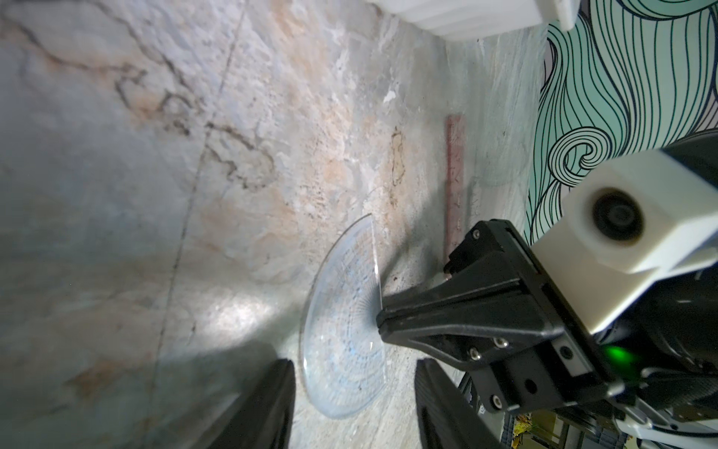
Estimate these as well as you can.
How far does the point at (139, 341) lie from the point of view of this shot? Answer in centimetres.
6.3 centimetres

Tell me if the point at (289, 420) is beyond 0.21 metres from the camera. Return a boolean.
false

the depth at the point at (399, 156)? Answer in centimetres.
14.2 centimetres

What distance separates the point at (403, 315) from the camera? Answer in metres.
0.141 metres

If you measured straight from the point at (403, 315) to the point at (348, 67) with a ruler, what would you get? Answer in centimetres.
11.8 centimetres

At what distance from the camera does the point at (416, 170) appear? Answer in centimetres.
15.9 centimetres

